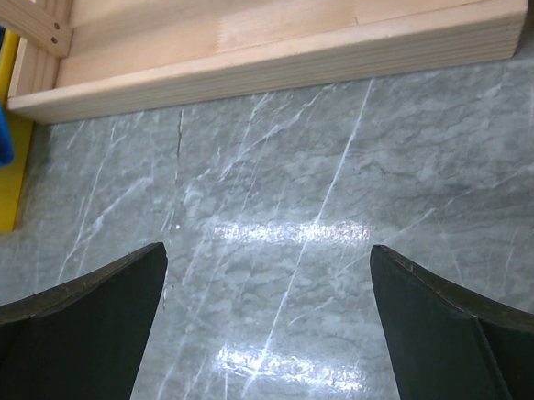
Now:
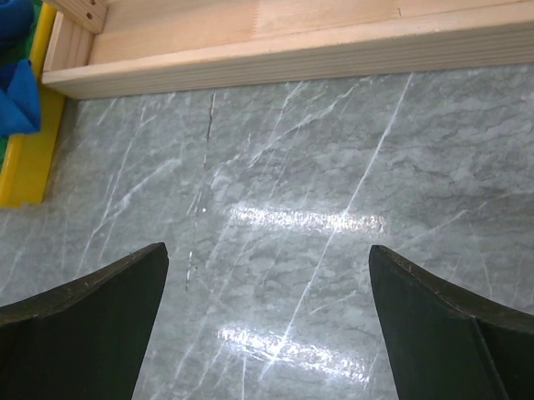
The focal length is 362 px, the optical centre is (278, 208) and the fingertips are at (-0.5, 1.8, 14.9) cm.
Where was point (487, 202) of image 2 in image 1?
[453, 199]
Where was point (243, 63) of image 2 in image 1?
[208, 78]
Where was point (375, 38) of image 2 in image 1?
[333, 46]
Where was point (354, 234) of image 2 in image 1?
[327, 240]
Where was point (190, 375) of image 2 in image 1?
[172, 398]
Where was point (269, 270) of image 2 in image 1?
[245, 282]
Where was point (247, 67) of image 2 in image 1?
[212, 81]
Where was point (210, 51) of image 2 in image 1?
[174, 68]
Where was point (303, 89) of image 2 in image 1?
[269, 100]
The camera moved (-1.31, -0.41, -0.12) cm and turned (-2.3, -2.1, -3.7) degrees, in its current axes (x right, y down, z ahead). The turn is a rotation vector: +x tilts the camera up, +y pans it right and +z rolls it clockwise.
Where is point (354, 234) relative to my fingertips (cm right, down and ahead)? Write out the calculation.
Match in image 1: (327, 240)
Lens distortion: small
Corrected for the turn = (327, 240) rotated by (2.3, 2.1, 3.7) degrees = (339, 229)
Disparity in x = 339 - 354 = -15 px
Pixels from centre = 339 - 278 = 61 px
Depth = (focal length * move right - pixels from centre * move ahead) / disparity = (362 * (-1.31) - 61 * (-0.12)) / (-15) = (-474.22 - (-7.32)) / (-15) = -466.9 / (-15) = 31.1 cm
Right of the camera = (x - centre x) * depth / focal length = (354 - 278) * 31.1 / 362 = 6.5 cm
Down from the camera = (y - centre y) * depth / focal length = (234 - 208) * 31.1 / 362 = 2.2 cm
Offset = (right, down, depth) - fingertips = (6.5, 2.2, 31.1) - (-0.5, 1.8, 14.9) = (7.0, 0.4, 16.2) cm
Between the fingers? no
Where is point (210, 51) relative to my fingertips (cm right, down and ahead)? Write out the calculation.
Match in image 1: (174, 68)
Lens distortion: small
Corrected for the turn = (174, 68) rotated by (2.3, 2.1, 3.7) degrees = (196, 46)
Disparity in x = 196 - 210 = -14 px
Pixels from centre = 196 - 278 = -82 px
Depth = (focal length * move right - pixels from centre * move ahead) / disparity = (362 * (-1.31) - (-82) * (-0.12)) / (-14) = (-474.22 - 9.84) / (-14) = -484.06 / (-14) = 34.6 cm
Right of the camera = (x - centre x) * depth / focal length = (210 - 278) * 34.6 / 362 = -6.5 cm
Down from the camera = (y - centre y) * depth / focal length = (51 - 208) * 34.6 / 362 = -15.0 cm
Offset = (right, down, depth) - fingertips = (-6.5, -15.0, 34.6) - (-0.5, 1.8, 14.9) = (-6.0, -16.8, 19.7) cm
Between the fingers? no
